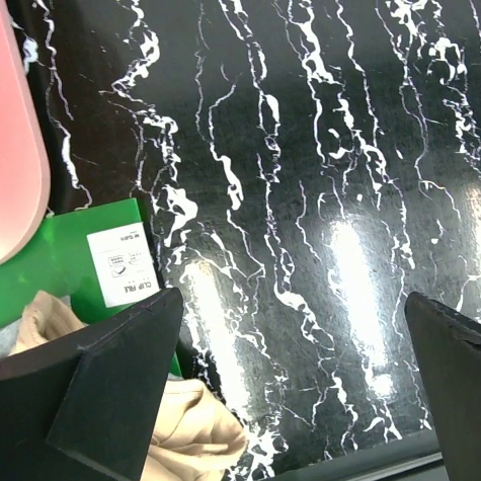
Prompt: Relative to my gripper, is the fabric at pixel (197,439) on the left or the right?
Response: left

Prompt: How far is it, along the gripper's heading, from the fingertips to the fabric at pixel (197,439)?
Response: 1.5 centimeters

